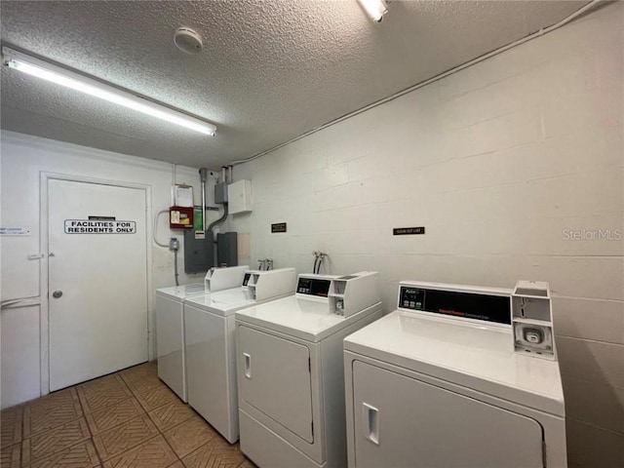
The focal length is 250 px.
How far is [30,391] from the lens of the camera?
2414 mm

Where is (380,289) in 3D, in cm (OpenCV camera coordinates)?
(57, 46, 208)

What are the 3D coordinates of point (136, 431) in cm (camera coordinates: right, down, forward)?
(-142, 159, 201)

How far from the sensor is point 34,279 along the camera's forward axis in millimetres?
2471

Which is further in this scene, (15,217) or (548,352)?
(15,217)

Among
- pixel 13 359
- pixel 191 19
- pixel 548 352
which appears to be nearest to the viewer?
pixel 548 352

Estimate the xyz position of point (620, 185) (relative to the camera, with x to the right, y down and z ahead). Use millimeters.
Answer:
(1550, -242, 1253)

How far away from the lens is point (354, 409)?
117 cm

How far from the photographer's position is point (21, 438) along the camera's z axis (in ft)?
6.40

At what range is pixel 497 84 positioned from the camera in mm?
1586

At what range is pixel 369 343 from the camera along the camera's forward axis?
1.17m

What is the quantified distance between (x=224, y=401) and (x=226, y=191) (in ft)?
8.74

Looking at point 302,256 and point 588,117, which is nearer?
point 588,117

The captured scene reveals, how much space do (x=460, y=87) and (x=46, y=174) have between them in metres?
3.86

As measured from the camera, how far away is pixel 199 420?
212cm

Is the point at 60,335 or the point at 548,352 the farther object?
the point at 60,335

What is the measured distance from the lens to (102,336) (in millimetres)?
2842

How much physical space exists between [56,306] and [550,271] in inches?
166

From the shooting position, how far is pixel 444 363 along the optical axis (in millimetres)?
964

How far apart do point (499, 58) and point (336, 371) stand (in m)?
2.16

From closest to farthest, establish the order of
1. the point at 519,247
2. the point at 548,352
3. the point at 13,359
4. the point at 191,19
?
the point at 548,352
the point at 191,19
the point at 519,247
the point at 13,359

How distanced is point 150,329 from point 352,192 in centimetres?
303

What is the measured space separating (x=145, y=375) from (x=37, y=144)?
267 centimetres
